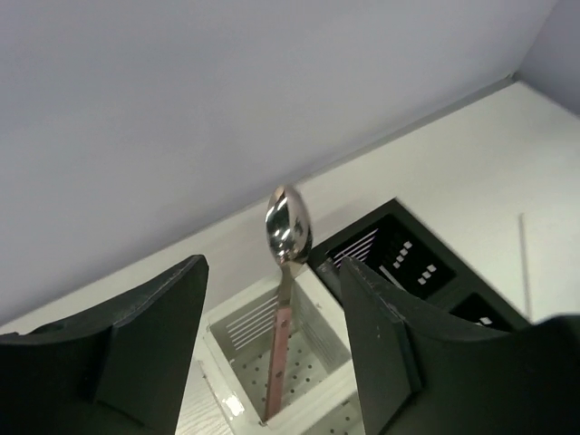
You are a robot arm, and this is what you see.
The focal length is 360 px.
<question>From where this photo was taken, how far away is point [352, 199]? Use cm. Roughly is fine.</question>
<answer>About 49 cm.</answer>
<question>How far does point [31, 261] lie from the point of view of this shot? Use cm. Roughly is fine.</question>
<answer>About 35 cm.</answer>
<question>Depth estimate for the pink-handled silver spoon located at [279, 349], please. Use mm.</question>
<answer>About 280 mm.</answer>
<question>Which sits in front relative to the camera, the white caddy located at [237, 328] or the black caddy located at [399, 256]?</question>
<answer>The white caddy.</answer>
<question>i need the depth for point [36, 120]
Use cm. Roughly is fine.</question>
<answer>About 26 cm.</answer>
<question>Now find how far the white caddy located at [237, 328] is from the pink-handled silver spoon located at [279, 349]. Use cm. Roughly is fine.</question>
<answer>About 4 cm.</answer>
